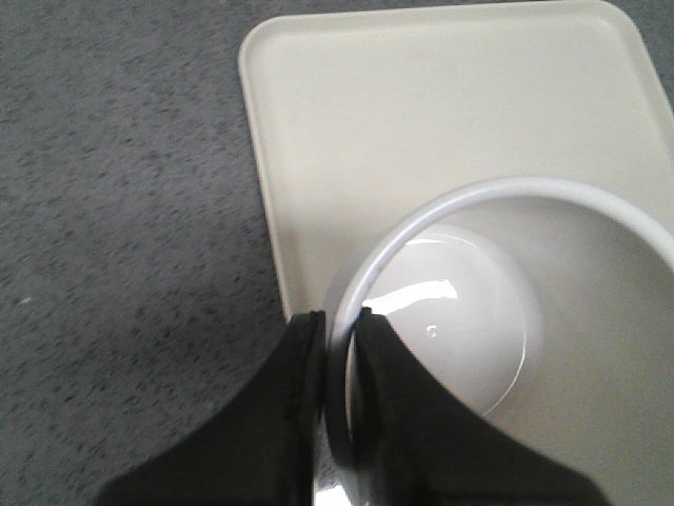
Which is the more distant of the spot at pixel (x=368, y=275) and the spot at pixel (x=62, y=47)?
The spot at pixel (x=62, y=47).
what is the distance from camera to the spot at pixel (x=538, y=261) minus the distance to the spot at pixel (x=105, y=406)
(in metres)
-0.085 m.
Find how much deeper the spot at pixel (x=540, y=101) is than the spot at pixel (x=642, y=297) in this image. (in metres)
0.221 m.
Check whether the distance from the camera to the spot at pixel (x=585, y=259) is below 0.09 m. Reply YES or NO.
NO.
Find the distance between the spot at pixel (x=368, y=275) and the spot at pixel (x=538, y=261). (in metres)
0.082 m.
